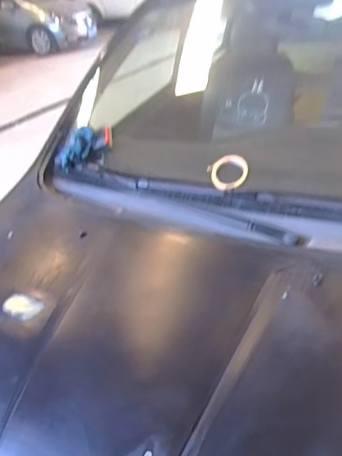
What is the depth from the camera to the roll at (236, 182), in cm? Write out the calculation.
Opposite edges: (209, 172), (249, 172)
Actual size parallel to the image plane ≈ 10.7 cm
Size in the image = 249 − 209 = 40 px
Focal length ≈ 410 px
Distance from the camera = focal length × actual size ÷ size in the image = 410 × 10.7 ÷ 40 = 109.7 cm
